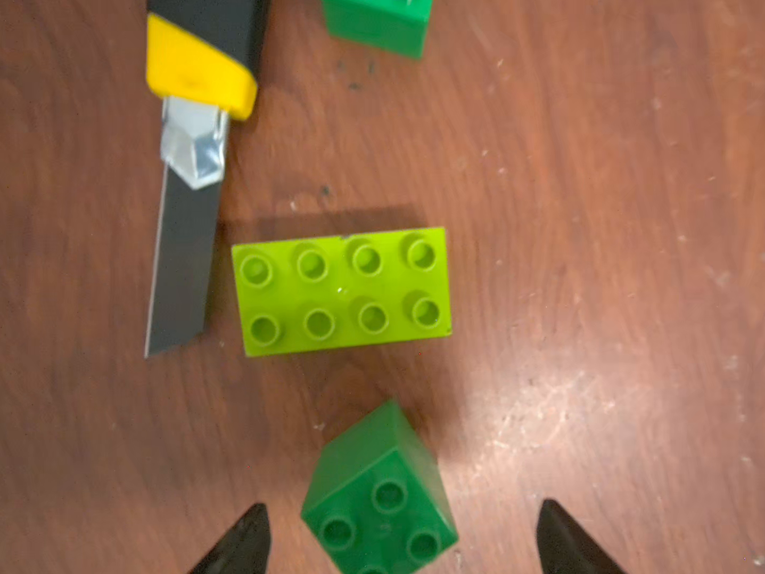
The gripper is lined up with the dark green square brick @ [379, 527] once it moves 8 mm left and 3 mm down.
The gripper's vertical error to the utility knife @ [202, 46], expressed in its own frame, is 105 mm up.
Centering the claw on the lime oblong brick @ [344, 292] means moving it 19 mm left and 44 mm up.
